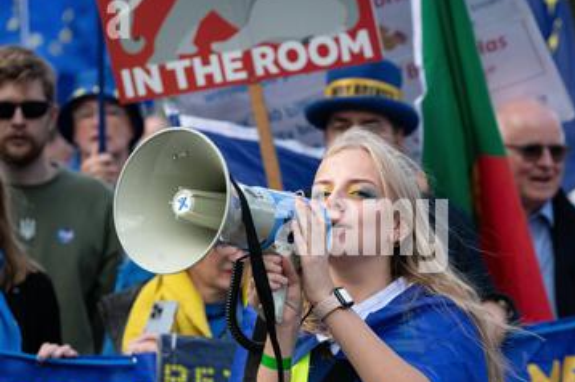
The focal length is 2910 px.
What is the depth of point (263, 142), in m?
9.656
